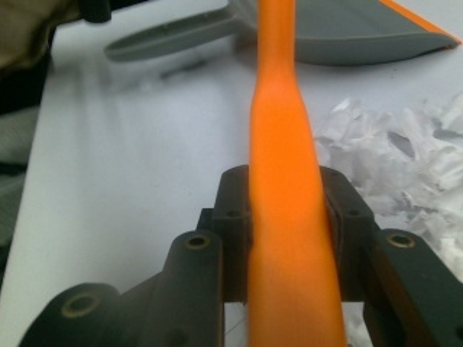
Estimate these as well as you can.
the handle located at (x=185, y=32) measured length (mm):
103
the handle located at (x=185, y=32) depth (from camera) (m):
0.24
